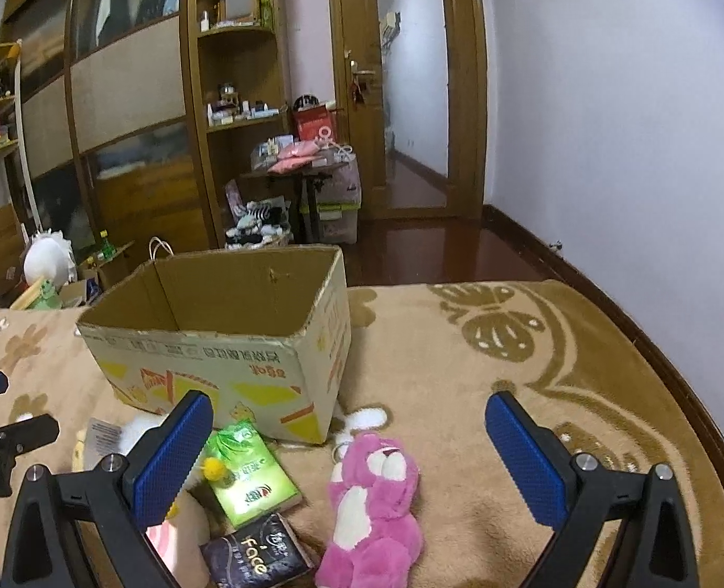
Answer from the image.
Operator: which is deeper the point at (386, 570) or the point at (198, 366)
Robot: The point at (198, 366)
Operator: Along the viewing direction, how far away is the point at (181, 193)?
Robot: 1.25m
Operator: depth from camera for the point at (326, 195)
Robot: 1.46m
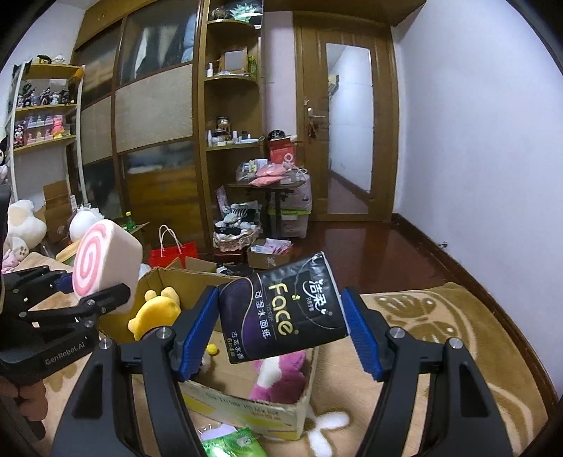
Operator: Along the viewing direction, how far away is the point at (298, 390)?
Robot: 0.17m
Operator: depth from camera for the point at (445, 161)
Robot: 1.08m
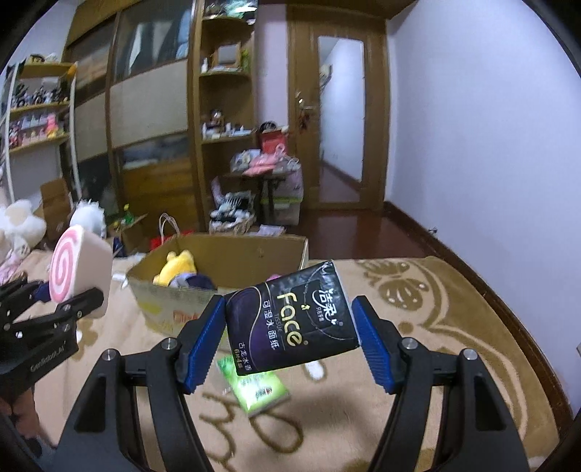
Operator: Along the viewing direction, how far away is the point at (285, 52)?
Robot: 1.37m
Operator: depth from camera for the point at (373, 274)
Robot: 0.42m
